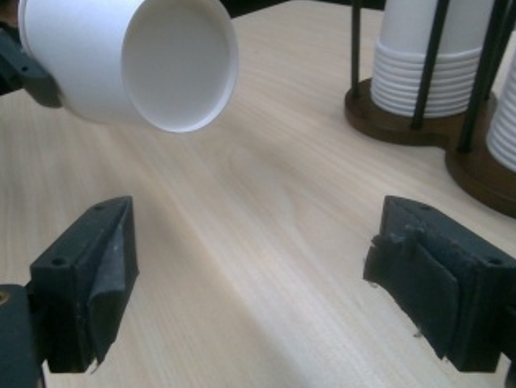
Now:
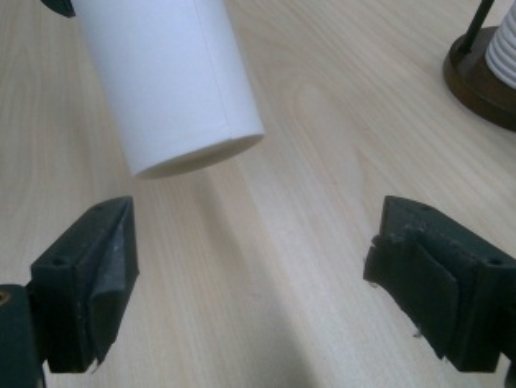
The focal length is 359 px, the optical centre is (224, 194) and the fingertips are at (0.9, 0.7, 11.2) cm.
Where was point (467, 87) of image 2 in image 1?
[364, 122]
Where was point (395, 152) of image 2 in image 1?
[316, 181]
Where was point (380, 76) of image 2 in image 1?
[296, 129]
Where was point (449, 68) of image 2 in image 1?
[347, 111]
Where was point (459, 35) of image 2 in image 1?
[349, 87]
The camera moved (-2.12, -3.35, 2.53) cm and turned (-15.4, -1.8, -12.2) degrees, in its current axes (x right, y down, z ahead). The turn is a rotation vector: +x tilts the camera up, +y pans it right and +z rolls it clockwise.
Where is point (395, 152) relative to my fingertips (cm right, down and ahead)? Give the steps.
Match in image 1: (316, 181)
Lens distortion: small
Corrected for the turn = (316, 181) rotated by (15.4, 1.8, 12.2) degrees = (343, 104)
Parallax in x = 343 − 395 = -52 px
Pixels from centre = 343 − 224 = 119 px
Depth = (focal length × move right − pixels from centre × move ahead) ÷ parallax = (359 × (-2.12) − 119 × 2.53) ÷ (-52) = (-761.08 − 301.07) ÷ (-52) = -1062.15 ÷ (-52) = 20.4 cm
Right of the camera = (x − centre x) × depth ÷ focal length = (395 − 224) × 20.4 ÷ 359 = 9.7 cm
Down from the camera = (y − centre y) × depth ÷ focal length = (152 − 194) × 20.4 ÷ 359 = -2.4 cm
Offset = (right, down, depth) − fingertips = (9.7, -2.4, 20.4) − (0.9, 0.7, 11.2) = (8.8, -3.1, 9.2) cm
If I closed now, would that point be between the fingertips? no
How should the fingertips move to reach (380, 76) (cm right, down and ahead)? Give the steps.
Match in image 1: (296, 129)
Lens distortion: small
Corrected for the turn = (296, 129) rotated by (15.4, 1.8, 12.2) degrees = (339, 42)
Parallax in x = 339 − 380 = -41 px
Pixels from centre = 339 − 224 = 115 px
Depth = (focal length × move right − pixels from centre × move ahead) ÷ parallax = (359 × (-2.12) − 115 × 2.53) ÷ (-41) = (-761.08 − 290.95) ÷ (-41) = -1052.03 ÷ (-41) = 25.7 cm
Right of the camera = (x − centre x) × depth ÷ focal length = (380 − 224) × 25.7 ÷ 359 = 11.2 cm
Down from the camera = (y − centre y) × depth ÷ focal length = (76 − 194) × 25.7 ÷ 359 = -8.4 cm
Offset = (right, down, depth) − fingertips = (11.2, -8.4, 25.7) − (0.9, 0.7, 11.2) = (10.3, -9.1, 14.5) cm
If I closed now, would that point be between the fingertips? no
